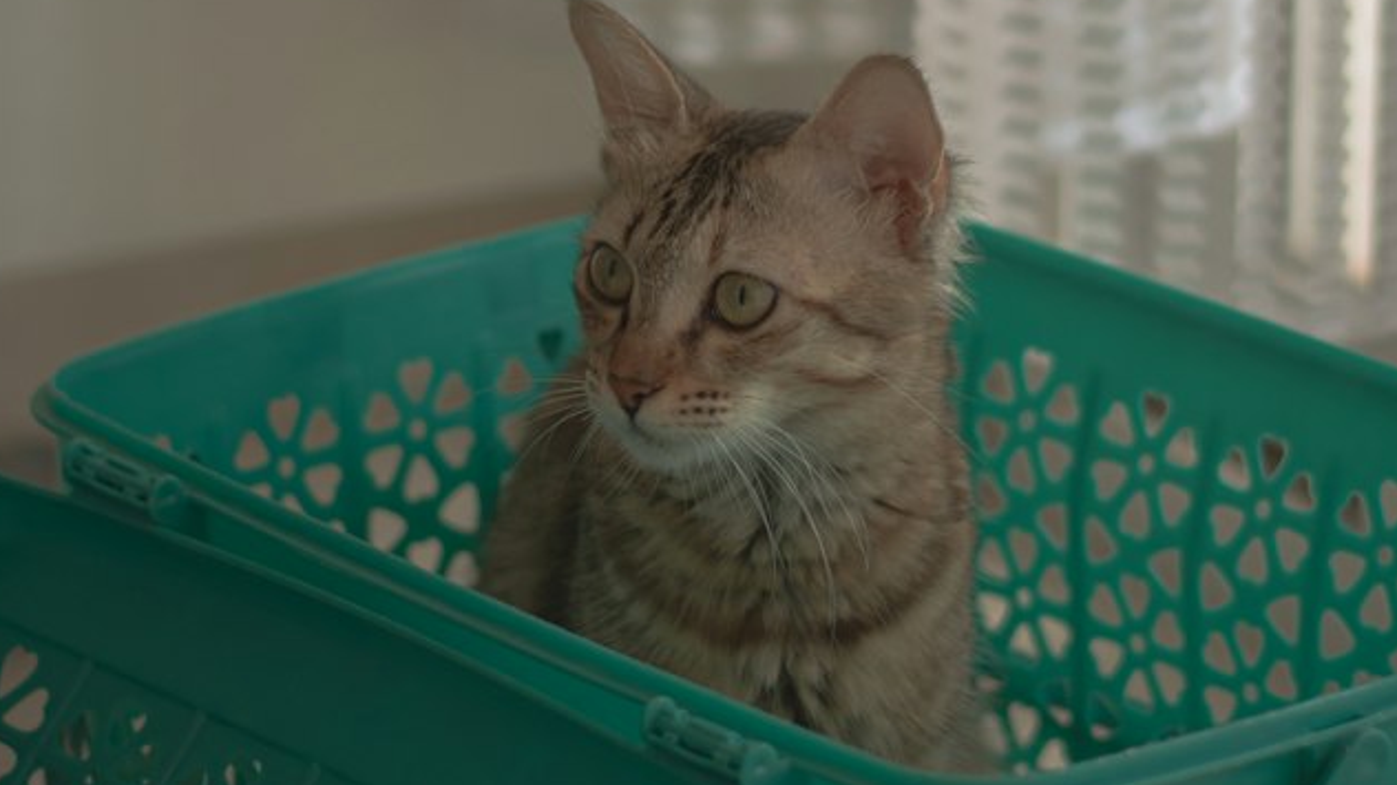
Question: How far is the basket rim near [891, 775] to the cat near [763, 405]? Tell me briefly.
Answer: Roughly 16.5 centimeters.

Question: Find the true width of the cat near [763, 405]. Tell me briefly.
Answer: About 10.2 centimeters across.

